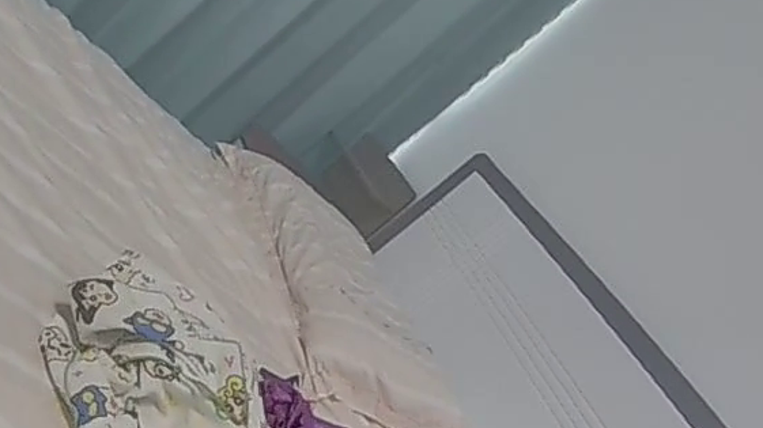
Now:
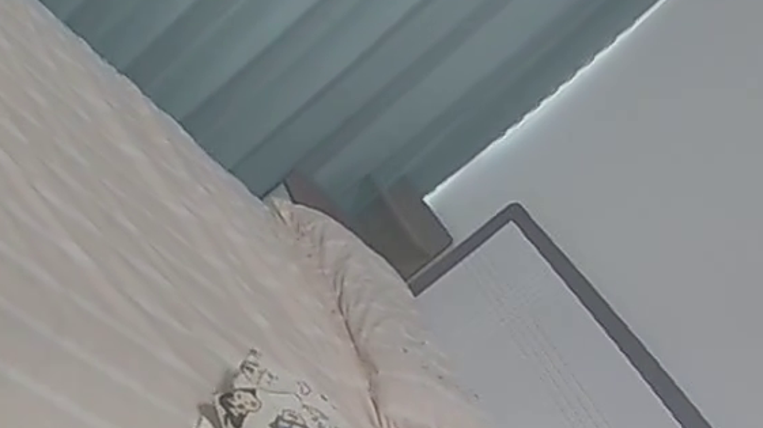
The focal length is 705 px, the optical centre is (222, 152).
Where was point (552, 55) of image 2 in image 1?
[522, 4]
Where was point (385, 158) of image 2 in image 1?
[348, 113]
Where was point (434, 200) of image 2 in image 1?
[399, 157]
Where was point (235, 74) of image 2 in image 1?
[184, 19]
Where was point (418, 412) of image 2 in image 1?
[352, 355]
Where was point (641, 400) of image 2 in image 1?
[608, 352]
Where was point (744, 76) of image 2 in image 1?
[723, 17]
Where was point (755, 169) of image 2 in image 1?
[734, 108]
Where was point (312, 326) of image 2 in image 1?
[237, 261]
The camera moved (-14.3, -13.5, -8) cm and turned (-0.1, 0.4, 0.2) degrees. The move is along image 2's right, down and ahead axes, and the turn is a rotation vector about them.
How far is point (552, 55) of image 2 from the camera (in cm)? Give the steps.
Same point in image 1: (522, 4)
Lens distortion: too large to triangulate
Depth ~ 196.2 cm
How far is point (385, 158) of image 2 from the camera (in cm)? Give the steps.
Same point in image 1: (348, 113)
Lens distortion: small
Without the rotation = (348, 113) rotated by (0.1, -0.4, -0.2) degrees = (343, 111)
Shift in y = 111 - 158 = -47 px
Pixels from centre = 111 - 152 = -41 px
Depth = (focal length * move down - pixels from centre * move ahead) / shift = (705 * (-13.5) - (-41) * (-8)) / (-47) = (-9517.5 - 328) / (-47) = -9845.5 / (-47) = 209.5 cm
